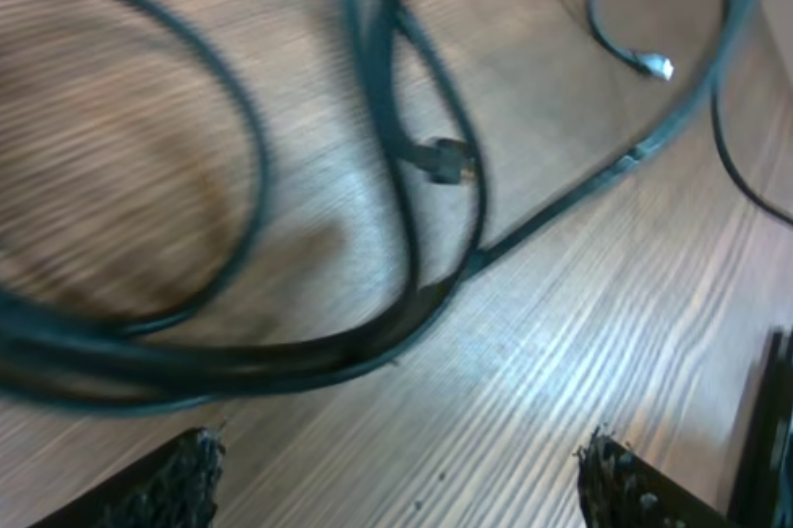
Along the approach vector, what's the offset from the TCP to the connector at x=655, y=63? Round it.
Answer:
0.38 meters.
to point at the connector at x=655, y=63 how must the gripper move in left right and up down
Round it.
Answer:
Right 0.20 meters and up 0.04 meters.
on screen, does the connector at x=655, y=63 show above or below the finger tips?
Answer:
Above.
